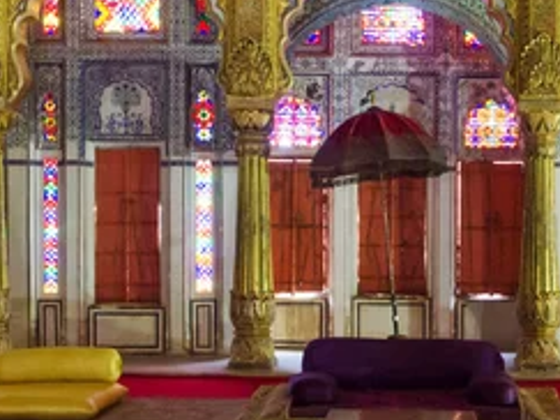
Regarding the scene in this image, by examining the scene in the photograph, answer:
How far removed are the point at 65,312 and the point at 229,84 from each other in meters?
4.38

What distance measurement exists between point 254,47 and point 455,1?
3.25 metres

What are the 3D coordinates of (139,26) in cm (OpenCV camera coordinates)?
(-189, -247, 1458)

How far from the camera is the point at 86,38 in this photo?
14586mm

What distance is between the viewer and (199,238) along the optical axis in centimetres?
1468

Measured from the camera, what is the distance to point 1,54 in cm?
1246

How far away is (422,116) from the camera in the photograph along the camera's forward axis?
14.5 m

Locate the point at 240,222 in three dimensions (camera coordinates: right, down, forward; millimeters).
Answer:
(-440, 138, 12508)

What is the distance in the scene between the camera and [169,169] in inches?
574

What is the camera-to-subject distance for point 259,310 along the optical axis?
1244cm

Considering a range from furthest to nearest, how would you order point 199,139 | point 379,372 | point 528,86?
point 199,139
point 528,86
point 379,372

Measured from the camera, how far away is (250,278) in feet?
40.8

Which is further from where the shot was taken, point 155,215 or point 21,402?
point 155,215

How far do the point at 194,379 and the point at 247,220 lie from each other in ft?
6.09

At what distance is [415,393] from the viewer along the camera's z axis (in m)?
9.55

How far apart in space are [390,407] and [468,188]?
6033mm

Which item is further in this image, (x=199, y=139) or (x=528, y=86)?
(x=199, y=139)

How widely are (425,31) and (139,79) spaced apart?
3.91 m

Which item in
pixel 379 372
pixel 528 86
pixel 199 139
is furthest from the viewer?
pixel 199 139

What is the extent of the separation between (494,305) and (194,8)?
565 centimetres

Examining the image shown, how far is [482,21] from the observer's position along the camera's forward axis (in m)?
13.8

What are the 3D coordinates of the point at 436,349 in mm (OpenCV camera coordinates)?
(1416, 1253, 9763)
